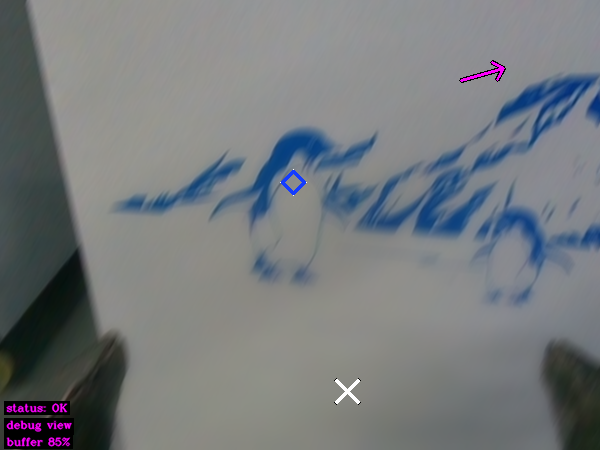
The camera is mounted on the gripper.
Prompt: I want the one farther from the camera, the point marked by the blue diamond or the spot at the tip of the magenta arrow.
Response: the point marked by the blue diamond

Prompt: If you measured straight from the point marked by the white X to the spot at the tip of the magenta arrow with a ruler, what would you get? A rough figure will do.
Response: about 283 millimeters

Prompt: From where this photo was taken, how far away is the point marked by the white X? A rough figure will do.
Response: about 450 millimeters

